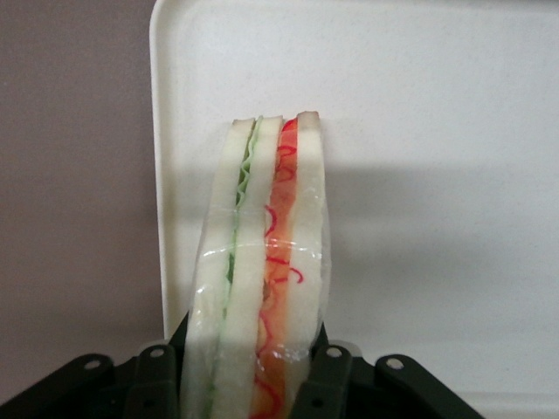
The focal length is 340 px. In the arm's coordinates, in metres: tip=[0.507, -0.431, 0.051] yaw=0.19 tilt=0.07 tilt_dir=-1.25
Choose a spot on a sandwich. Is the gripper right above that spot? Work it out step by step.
Sandwich: pixel (261, 271)
Spot straight below the gripper: (256, 322)
Offset right in the image ≈ 0.005 m
Offset up in the image ≈ 0.040 m
Image right, in the arm's axes = (cos(yaw), sin(yaw)) = (cos(0.19), sin(0.19)) = (0.982, 0.189)
Image up, in the arm's axes = (-sin(yaw), cos(yaw)) = (-0.189, 0.982)
Move = offset right * image right + offset up * image up = 0.005 * (0.982, 0.189) + 0.040 * (-0.189, 0.982) = (-0.003, 0.040) m
Target = tip + move = (0.507, -0.431) + (-0.003, 0.040) = (0.504, -0.391) m
Length of the move = sqrt((-0.003)^2 + 0.040^2) = 0.040 m
Lined up (within 0.02 m)? 0.040 >= 0.02, so no
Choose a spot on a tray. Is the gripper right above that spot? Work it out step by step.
Tray: pixel (418, 131)
Spot straight below the gripper: (256, 322)
Offset right in the image ≈ 0.089 m
Offset up in the image ≈ 0.089 m
Image right, in the arm's axes = (cos(yaw), sin(yaw)) = (cos(0.19), sin(0.19)) = (0.982, 0.189)
Image up, in the arm's axes = (-sin(yaw), cos(yaw)) = (-0.189, 0.982)
Move = offset right * image right + offset up * image up = 0.089 * (0.982, 0.189) + 0.089 * (-0.189, 0.982) = (0.071, 0.104) m
Target = tip + move = (0.507, -0.431) + (0.071, 0.104) = (0.578, -0.327) m
Length of the move = sqrt(0.071^2 + 0.104^2) = 0.126 m
Lined up (within 0.02 m)? 0.126 >= 0.02, so no
